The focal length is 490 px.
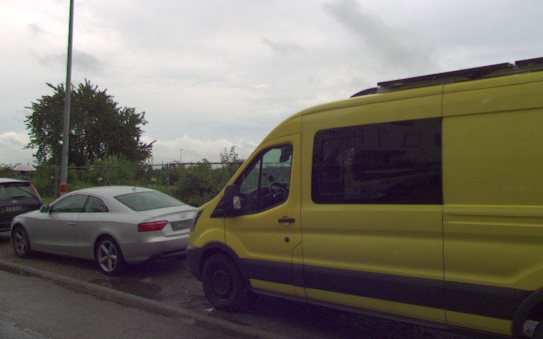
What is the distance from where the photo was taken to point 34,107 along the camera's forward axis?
4824 cm

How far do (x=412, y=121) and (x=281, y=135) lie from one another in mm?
1472

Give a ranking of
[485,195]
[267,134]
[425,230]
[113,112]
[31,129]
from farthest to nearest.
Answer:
[113,112]
[31,129]
[267,134]
[425,230]
[485,195]

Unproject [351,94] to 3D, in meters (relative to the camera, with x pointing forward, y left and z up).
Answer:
(4.75, -0.77, 0.70)

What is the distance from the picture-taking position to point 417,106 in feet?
14.2

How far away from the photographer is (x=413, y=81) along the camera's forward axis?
4.54 metres

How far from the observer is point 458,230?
160 inches

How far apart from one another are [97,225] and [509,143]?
20.7ft

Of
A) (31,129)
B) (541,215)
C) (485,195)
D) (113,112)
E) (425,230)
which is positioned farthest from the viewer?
(113,112)

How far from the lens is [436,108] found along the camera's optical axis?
421 cm

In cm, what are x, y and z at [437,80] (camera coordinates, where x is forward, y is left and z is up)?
(439, -147, 76)

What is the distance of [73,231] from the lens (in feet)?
27.1

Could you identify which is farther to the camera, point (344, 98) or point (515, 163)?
point (344, 98)

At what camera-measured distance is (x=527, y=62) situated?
155 inches

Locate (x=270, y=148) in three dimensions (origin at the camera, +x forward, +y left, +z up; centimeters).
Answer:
(544, 1, 23)

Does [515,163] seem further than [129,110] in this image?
No

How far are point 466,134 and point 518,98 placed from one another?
1.48 feet

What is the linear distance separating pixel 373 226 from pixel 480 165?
1.07 metres

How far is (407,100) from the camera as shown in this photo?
4366 millimetres

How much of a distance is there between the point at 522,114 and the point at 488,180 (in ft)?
1.79

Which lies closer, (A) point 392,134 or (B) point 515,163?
(B) point 515,163

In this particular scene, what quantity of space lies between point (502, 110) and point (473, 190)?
643mm

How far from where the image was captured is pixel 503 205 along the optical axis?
3.85 metres
